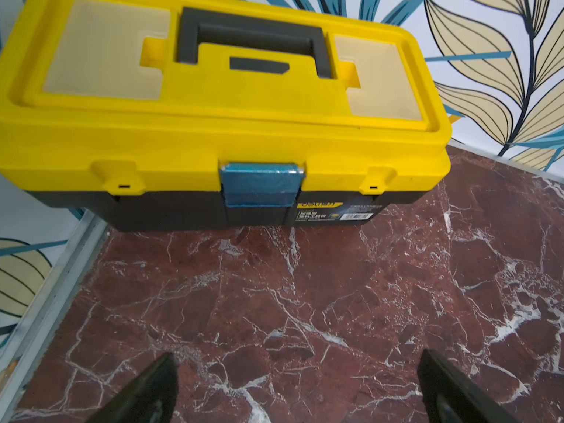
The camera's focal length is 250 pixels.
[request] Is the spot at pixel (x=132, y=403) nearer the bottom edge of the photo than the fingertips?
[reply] Yes
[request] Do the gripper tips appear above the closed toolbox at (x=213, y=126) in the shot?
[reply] No
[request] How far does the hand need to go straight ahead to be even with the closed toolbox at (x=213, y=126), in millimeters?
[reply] ~117 millimeters
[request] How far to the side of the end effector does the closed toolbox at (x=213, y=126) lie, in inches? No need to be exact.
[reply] Left 2 inches
